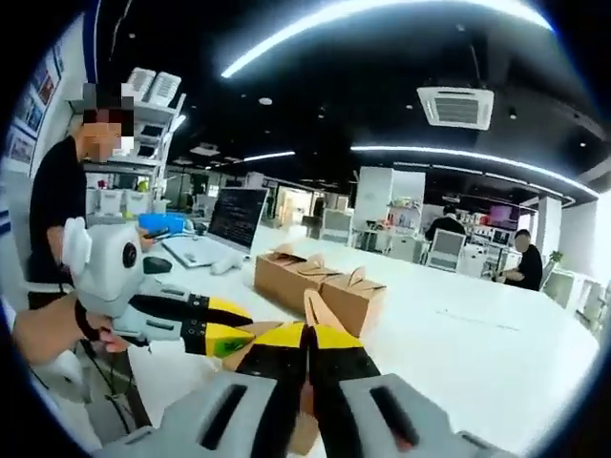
Input: depth of the dark monitor at (238,218)
Round it. Tell me briefly.
Output: About 78cm from the camera.
Input: whats closer to the camera pixel (400,180) or pixel (317,112)
Answer in a sentence.
Output: It's pixel (317,112).
Input: How far does pixel (240,329) lie from the point of view of this shot? Round it. Answer in a sentence.
Output: I'd estimate 17cm.
Input: What's farther from the viewpoint: pixel (214,85) or pixel (445,162)? Tell me briefly.
Output: Pixel (445,162), by depth.
